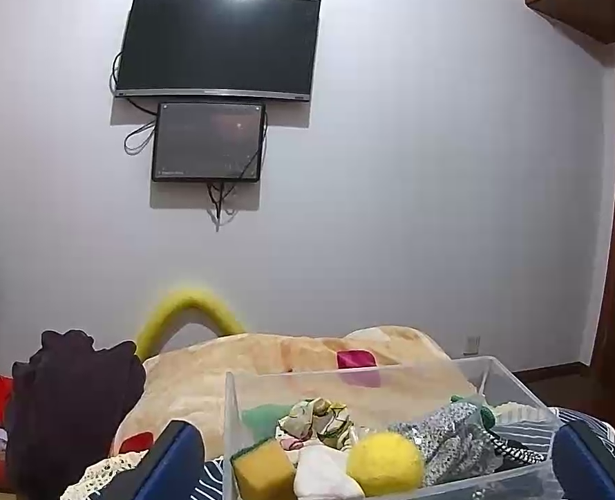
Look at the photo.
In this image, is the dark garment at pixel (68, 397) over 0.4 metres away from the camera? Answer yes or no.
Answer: Yes.
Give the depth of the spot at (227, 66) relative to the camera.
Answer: 1.44 metres, roughly.
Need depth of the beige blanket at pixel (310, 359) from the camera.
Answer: Depth: 0.84 metres.
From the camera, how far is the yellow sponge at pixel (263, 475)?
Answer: I'd say 0.22 metres.
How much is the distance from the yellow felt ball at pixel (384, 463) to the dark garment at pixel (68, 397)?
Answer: Approximately 0.66 metres.
